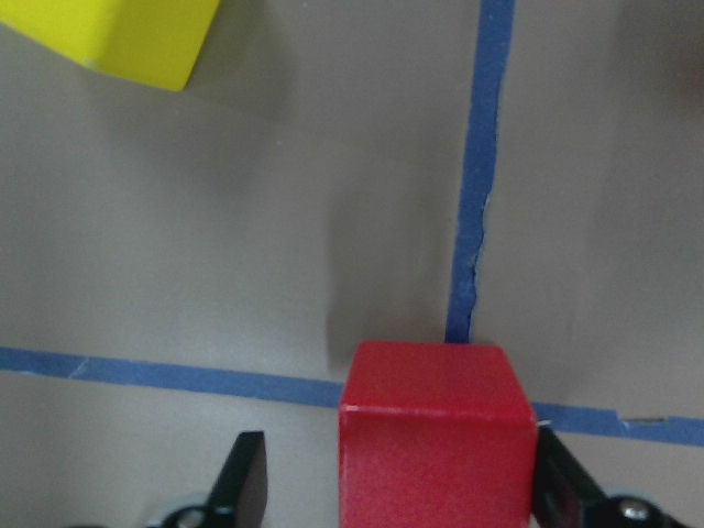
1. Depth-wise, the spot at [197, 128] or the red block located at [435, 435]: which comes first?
red block located at [435, 435]
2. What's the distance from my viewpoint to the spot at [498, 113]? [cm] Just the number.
15.9
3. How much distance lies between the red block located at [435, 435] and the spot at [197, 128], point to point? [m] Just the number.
0.122
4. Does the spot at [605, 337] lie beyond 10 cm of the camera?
yep
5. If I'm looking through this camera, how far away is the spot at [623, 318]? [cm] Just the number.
16.6
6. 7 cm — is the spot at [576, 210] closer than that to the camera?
nope
